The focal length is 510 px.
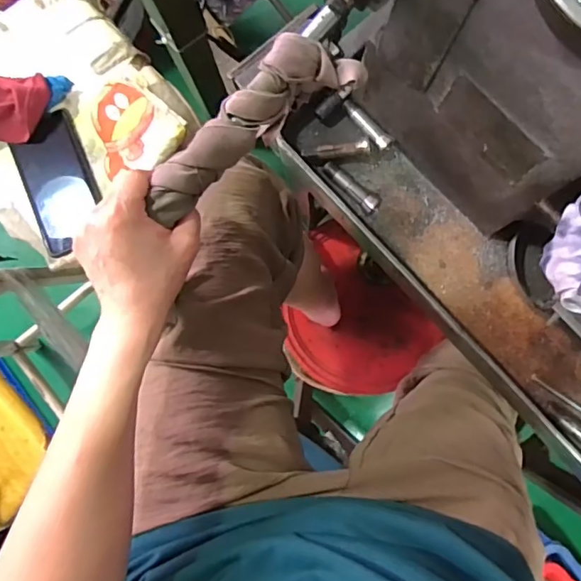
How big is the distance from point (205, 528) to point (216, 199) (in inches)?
10.45

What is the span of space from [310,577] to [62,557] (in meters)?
0.144

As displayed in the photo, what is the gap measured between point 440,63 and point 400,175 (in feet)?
0.574

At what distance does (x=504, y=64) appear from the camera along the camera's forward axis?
14.07 inches

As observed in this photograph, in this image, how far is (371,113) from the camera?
22.52 inches

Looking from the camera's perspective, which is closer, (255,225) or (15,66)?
(255,225)

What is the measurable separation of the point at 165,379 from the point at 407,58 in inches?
13.64

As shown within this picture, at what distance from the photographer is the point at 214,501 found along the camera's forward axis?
0.412 meters

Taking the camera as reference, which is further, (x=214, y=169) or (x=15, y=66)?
(x=15, y=66)

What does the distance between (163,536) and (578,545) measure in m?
1.140

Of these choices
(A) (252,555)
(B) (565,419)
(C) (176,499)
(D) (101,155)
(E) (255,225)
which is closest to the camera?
(A) (252,555)

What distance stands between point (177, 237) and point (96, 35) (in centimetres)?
39.6

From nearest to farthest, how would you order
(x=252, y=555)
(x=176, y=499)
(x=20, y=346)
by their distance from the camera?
(x=252, y=555)
(x=176, y=499)
(x=20, y=346)

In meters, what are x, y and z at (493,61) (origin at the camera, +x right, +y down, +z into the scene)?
(0.151, -0.171, 0.362)

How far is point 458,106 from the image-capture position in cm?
43.6

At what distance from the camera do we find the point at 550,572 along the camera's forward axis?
3.487 ft

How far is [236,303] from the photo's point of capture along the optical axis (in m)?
0.458

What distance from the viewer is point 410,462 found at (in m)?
0.481

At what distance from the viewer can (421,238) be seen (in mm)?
572

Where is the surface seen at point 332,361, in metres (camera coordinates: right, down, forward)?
(0.074, 0.116, 0.872)

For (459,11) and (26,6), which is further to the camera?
(26,6)

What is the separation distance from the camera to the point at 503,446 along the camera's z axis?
0.537 metres

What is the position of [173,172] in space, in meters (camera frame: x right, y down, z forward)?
(-0.081, -0.085, 0.362)
